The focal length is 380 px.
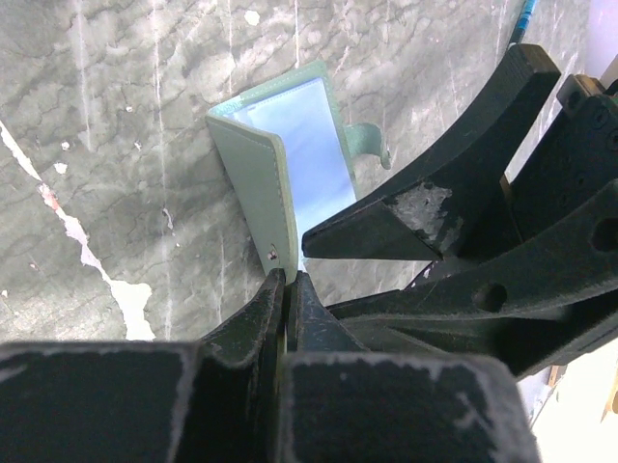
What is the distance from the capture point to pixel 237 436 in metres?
0.06

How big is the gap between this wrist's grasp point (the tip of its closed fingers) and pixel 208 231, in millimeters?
70

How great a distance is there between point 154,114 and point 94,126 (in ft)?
0.08

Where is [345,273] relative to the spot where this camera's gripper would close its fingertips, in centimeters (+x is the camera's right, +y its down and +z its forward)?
(2.5, 0.9, 11.9)

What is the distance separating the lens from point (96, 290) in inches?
6.45

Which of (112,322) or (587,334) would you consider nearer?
(587,334)

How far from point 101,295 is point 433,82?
0.863ft

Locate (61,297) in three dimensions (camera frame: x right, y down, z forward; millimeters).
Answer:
(-102, 26, 156)

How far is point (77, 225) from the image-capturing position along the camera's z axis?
154 millimetres

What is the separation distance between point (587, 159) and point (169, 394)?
0.423ft

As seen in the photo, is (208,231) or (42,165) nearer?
(42,165)

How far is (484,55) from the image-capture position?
1.061 feet

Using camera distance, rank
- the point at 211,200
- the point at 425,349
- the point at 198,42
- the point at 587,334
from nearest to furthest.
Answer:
the point at 587,334 < the point at 425,349 < the point at 198,42 < the point at 211,200

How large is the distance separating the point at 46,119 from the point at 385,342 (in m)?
0.15

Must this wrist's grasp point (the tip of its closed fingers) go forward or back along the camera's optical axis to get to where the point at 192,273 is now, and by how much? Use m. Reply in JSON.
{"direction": "forward", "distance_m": 0.042}

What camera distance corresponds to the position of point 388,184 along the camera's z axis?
162 mm

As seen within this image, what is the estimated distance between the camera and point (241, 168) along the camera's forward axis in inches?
5.85

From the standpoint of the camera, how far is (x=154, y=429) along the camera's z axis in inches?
1.17

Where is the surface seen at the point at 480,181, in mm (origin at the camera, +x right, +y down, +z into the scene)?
(69, -21, 151)

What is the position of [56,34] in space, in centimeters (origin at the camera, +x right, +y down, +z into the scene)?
(-9.1, -7.3, 13.6)

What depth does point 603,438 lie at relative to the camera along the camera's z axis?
0.78 meters

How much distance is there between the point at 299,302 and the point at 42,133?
117mm

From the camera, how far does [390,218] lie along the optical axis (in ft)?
0.55

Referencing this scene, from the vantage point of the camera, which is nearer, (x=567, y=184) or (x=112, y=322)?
(x=567, y=184)

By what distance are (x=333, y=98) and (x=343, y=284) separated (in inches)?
4.90

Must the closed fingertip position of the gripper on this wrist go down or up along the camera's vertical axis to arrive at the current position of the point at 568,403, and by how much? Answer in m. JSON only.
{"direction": "down", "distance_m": 0.348}

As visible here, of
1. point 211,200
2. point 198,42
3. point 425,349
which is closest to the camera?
point 425,349
